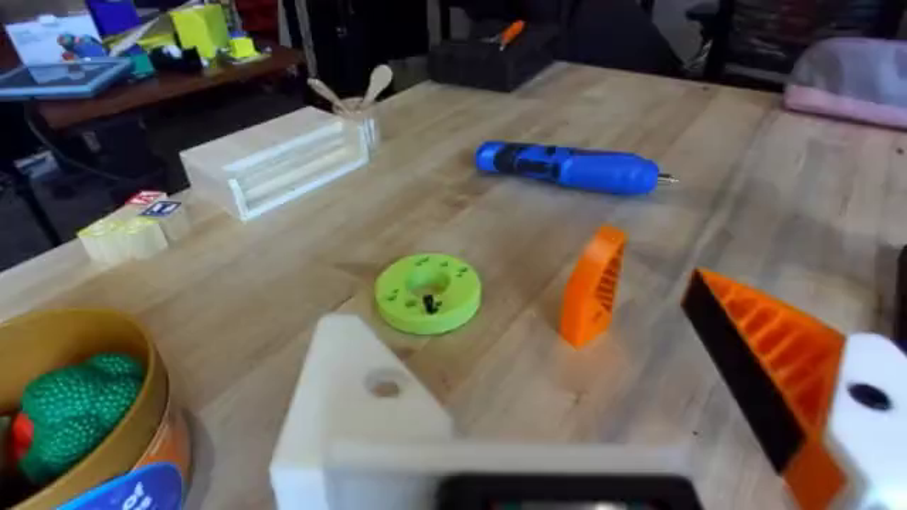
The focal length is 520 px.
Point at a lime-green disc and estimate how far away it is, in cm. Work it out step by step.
Location: (427, 285)
Edge pixels: (376, 293), (479, 293)
Apparent size = 479 - 376 = 103 px
Actual size: about 8.6 cm
Depth = focal length * actual size / apparent size = 520 * 8.6 / 103 = 43.4 cm
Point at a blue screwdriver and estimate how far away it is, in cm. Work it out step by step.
Location: (593, 170)
Edge pixels: (475, 157), (676, 179)
Apparent size = sqrt((676 - 475)^2 + (179 - 157)^2) = 202 px
Actual size: about 23.2 cm
Depth = focal length * actual size / apparent size = 520 * 23.2 / 202 = 59.7 cm
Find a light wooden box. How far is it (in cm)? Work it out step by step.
Location: (252, 169)
Edge pixels: (196, 192), (361, 133)
Apparent size = sqrt((361 - 196)^2 + (192 - 133)^2) = 175 px
Actual size: about 20.7 cm
Depth = focal length * actual size / apparent size = 520 * 20.7 / 175 = 61.5 cm
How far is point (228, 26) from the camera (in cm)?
156.4
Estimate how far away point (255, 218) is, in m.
0.569
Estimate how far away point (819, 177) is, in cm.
59.0
